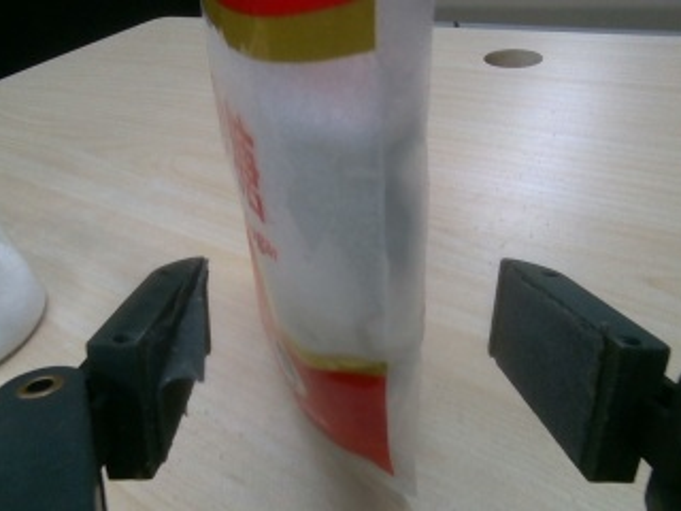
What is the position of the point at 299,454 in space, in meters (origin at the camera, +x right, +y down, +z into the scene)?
(-0.015, 0.070, 0.162)

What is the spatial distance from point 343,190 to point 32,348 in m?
0.20

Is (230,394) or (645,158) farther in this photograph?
(645,158)

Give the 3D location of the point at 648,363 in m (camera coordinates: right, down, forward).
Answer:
(0.044, 0.016, 0.070)

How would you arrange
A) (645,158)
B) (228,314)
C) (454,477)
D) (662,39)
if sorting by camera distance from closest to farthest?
(454,477) → (228,314) → (645,158) → (662,39)

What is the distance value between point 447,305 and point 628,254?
9.0 centimetres

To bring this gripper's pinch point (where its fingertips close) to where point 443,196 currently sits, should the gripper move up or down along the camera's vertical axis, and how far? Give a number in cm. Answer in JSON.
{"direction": "up", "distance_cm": 4.0}

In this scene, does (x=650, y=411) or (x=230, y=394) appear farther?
(x=230, y=394)

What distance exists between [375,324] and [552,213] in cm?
18.7

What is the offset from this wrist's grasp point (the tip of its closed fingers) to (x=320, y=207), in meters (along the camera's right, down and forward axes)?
(-0.004, -0.015, -0.031)

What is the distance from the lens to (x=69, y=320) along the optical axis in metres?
0.22

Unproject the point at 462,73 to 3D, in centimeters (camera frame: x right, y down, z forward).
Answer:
(10.2, -15.3, 39.6)

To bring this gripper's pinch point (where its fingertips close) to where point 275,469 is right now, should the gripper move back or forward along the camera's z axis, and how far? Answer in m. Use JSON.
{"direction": "forward", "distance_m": 0.046}

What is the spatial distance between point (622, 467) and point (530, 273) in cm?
3.5

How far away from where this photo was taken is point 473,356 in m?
0.19

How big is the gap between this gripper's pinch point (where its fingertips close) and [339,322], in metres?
0.01

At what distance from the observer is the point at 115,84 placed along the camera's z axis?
0.47 metres

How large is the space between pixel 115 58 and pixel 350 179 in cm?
57.7

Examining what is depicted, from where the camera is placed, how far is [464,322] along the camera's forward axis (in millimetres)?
200

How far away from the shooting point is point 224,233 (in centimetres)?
26.2

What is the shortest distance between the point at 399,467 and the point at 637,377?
0.10 meters

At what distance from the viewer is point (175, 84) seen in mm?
449

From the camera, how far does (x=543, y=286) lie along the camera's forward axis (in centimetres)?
8.8

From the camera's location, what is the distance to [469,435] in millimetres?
163

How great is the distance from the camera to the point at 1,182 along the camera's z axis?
1.096 ft

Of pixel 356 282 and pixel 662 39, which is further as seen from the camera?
pixel 662 39

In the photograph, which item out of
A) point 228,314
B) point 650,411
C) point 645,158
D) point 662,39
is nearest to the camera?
point 650,411
